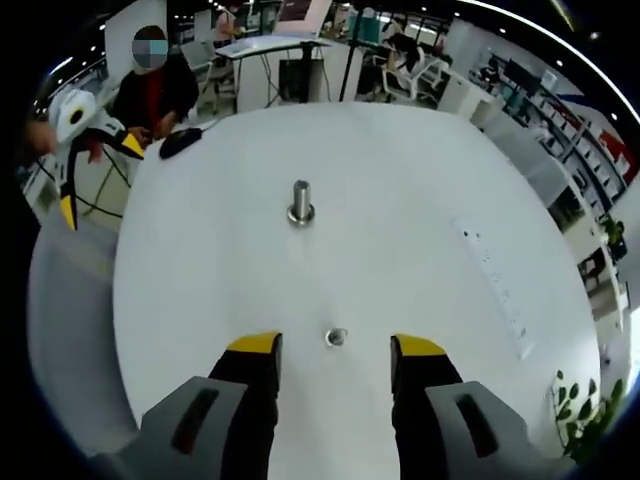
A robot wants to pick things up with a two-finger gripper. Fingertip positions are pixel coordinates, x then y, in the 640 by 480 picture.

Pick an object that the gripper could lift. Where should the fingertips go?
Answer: [[285, 203], [318, 203]]

